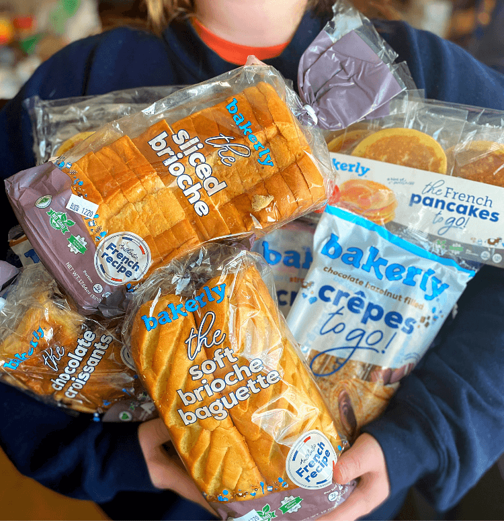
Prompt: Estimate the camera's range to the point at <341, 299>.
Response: Around 60.1 cm

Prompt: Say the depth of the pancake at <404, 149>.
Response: Around 59.3 cm

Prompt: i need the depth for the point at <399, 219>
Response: Around 60.2 cm

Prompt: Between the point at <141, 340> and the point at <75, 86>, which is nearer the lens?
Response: The point at <141, 340>

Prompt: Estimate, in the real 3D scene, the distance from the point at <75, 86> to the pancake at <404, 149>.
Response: Around 38.0 cm

